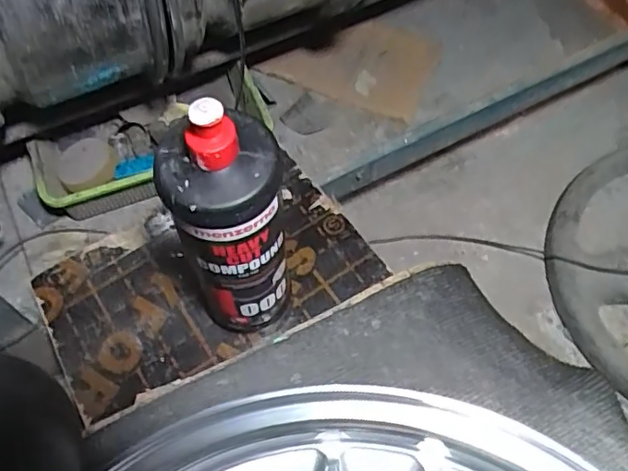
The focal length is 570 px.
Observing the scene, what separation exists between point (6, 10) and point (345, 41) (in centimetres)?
57.3

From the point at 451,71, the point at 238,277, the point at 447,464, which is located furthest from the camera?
the point at 451,71

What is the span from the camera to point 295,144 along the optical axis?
86.3 cm

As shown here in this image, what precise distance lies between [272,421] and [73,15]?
0.389 m

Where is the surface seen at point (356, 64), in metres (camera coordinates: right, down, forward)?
(0.067, -0.275, 0.919)

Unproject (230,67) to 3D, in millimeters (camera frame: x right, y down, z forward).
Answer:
(-116, -233, 786)

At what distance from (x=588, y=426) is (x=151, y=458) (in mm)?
375

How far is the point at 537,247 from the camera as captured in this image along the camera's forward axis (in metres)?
0.787

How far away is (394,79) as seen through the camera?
968 millimetres

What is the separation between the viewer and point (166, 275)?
56.5 centimetres

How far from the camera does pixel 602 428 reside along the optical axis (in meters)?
0.495

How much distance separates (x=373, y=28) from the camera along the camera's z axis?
94.7 cm

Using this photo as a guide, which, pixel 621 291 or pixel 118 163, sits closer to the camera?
pixel 621 291

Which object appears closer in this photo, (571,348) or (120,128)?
(571,348)

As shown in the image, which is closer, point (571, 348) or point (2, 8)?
point (2, 8)

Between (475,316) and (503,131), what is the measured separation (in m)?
0.417

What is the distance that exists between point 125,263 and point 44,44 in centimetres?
21.9

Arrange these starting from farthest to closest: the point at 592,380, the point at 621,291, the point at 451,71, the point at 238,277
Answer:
1. the point at 451,71
2. the point at 621,291
3. the point at 592,380
4. the point at 238,277

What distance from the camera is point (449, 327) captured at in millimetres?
537

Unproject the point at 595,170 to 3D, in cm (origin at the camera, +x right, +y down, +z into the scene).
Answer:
(37.6, -8.7, 78.9)

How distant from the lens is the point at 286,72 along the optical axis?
3.040 ft

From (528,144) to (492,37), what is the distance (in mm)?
215

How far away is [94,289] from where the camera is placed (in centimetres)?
55.6
